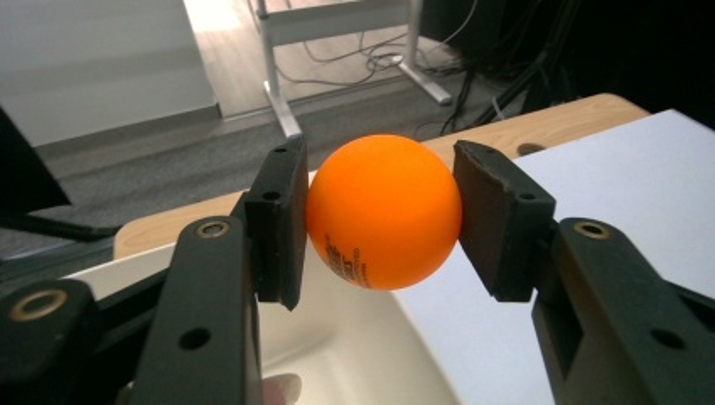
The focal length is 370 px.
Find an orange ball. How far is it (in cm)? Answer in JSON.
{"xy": [383, 205], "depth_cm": 9.8}
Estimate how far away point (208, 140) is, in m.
1.602
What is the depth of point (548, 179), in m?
0.455
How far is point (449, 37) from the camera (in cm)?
184.6
